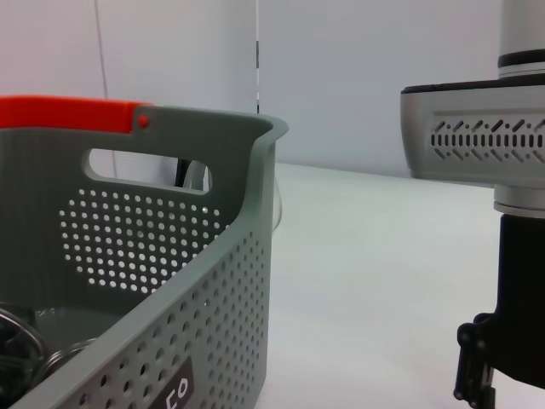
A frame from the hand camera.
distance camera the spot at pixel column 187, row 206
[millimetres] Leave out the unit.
397

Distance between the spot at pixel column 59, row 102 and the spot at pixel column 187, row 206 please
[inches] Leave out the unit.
5.0

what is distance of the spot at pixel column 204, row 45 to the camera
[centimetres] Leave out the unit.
75.9

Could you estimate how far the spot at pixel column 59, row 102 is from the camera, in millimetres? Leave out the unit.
402

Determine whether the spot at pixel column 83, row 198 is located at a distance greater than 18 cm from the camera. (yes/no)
yes

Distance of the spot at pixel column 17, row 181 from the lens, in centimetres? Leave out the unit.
41.7

